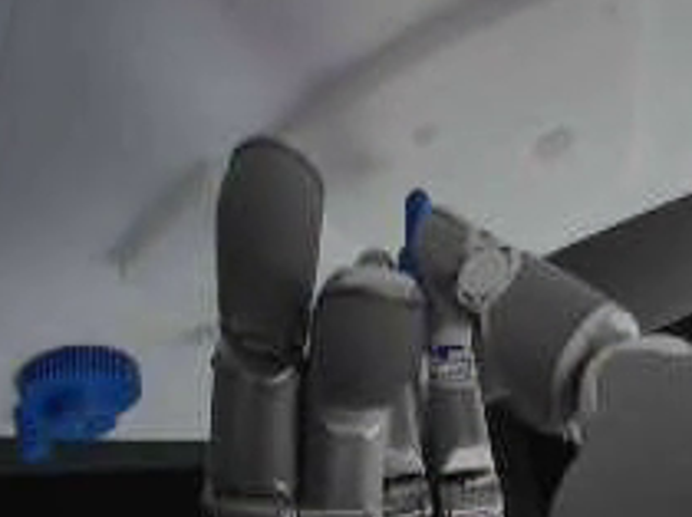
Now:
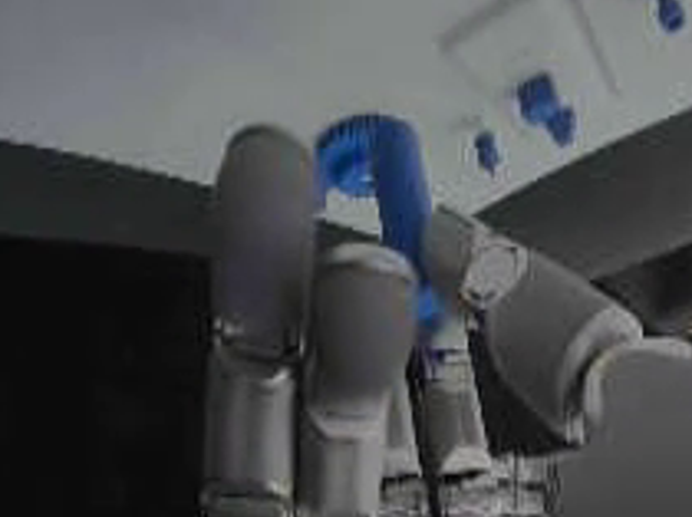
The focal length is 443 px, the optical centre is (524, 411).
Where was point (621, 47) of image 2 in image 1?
[397, 212]
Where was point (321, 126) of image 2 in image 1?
[27, 359]
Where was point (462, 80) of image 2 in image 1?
[178, 288]
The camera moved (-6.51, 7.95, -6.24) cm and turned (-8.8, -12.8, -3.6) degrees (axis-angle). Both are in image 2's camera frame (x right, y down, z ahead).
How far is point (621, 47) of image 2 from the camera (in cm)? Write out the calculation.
Match in image 1: (397, 212)
Lens distortion: too large to triangulate
Depth ≈ 22.1 cm
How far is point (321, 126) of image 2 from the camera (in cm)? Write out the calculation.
Match in image 1: (27, 359)
Lens distortion: too large to triangulate
Depth ≈ 21.8 cm
